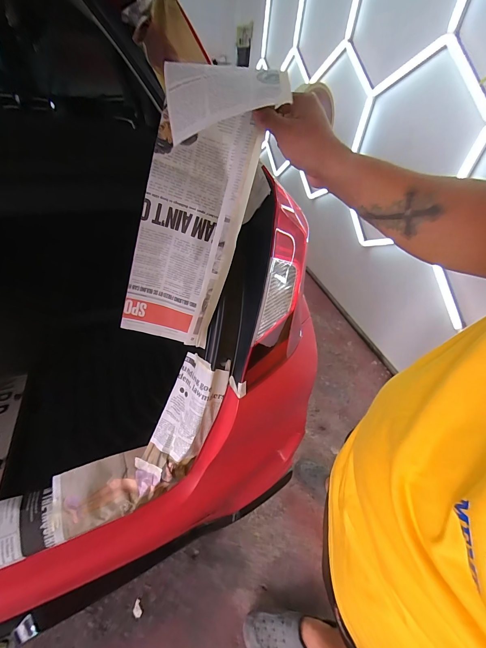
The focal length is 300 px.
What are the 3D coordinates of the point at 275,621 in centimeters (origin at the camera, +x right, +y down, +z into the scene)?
(9.4, 85.2, 84.7)

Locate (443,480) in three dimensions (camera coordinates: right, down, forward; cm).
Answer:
(15.8, 12.3, 23.3)

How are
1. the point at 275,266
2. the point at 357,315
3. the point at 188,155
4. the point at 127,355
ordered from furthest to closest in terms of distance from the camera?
1. the point at 357,315
2. the point at 127,355
3. the point at 275,266
4. the point at 188,155

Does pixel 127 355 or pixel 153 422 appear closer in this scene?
pixel 153 422

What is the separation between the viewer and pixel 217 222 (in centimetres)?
44.8

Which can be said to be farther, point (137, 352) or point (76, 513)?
point (137, 352)

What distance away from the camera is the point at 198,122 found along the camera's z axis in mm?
324

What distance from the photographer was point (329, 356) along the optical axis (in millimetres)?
1794

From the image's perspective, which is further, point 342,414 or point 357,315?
point 357,315

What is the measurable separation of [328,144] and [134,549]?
804 millimetres

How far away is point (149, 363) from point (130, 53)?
2.648ft

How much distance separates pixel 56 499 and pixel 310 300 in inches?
79.39

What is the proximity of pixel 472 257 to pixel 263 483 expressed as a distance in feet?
2.542

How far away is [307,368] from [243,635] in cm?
80.2

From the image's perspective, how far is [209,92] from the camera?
1.061 feet

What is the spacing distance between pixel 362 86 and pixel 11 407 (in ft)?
7.357

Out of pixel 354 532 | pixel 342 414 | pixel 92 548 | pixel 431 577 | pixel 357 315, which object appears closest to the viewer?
pixel 431 577

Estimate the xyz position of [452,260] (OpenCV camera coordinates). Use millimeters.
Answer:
(256, -78, 362)

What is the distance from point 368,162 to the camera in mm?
356

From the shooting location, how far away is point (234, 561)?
100.3 cm

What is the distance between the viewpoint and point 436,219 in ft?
1.134

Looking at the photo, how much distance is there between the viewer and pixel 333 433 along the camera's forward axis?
1.388 m

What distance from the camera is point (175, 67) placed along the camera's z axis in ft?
1.160
